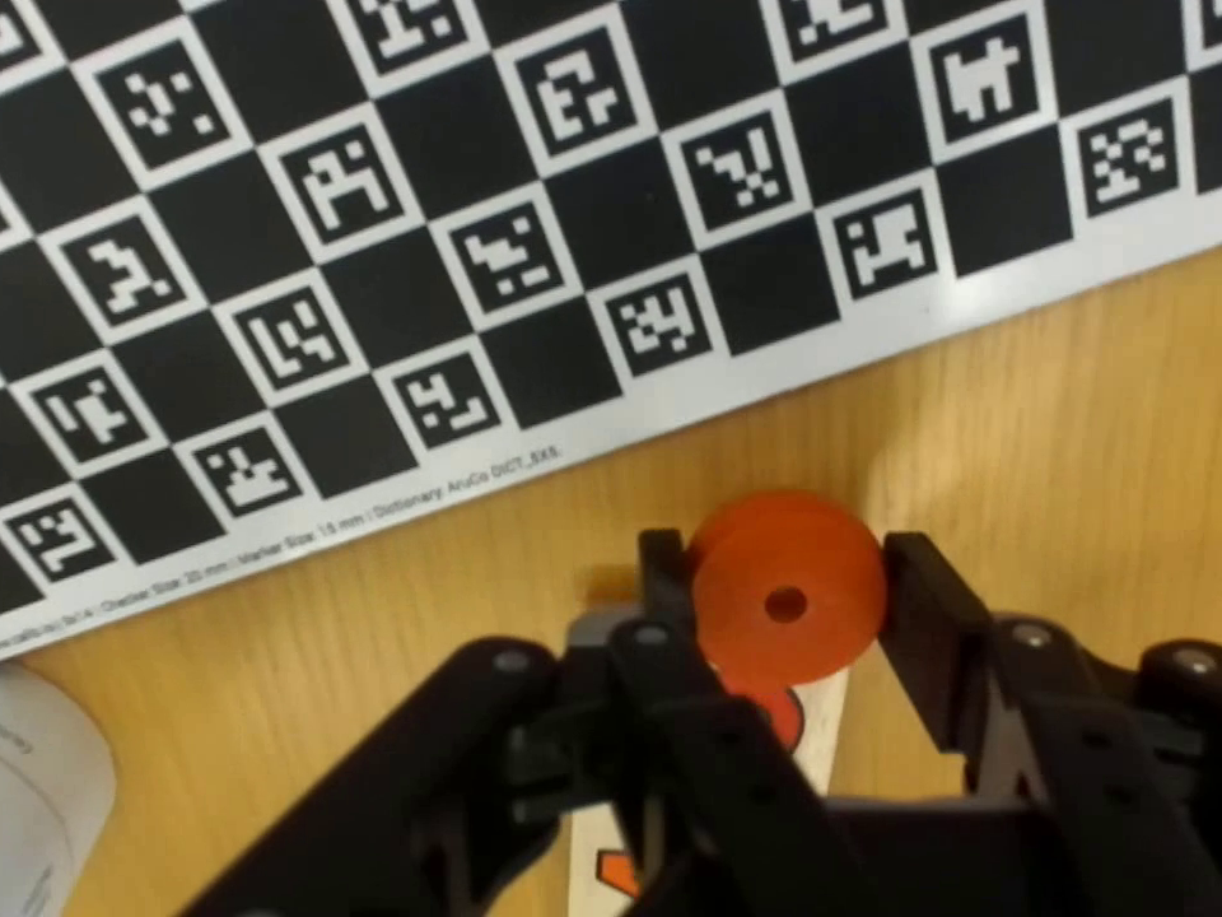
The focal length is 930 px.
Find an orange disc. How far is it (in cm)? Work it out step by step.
Pixel: (787, 559)
Edge pixels: (746, 495), (826, 676)
Apparent span = √((826 - 746)² + (676 - 495)²) = 198 px
Real span ≈ 3.6 cm
Distance = focal length × real span / apparent span = 930 × 3.6 / 198 = 16.9 cm
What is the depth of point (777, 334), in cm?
16.2
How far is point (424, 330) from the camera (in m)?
0.160
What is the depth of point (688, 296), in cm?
15.9
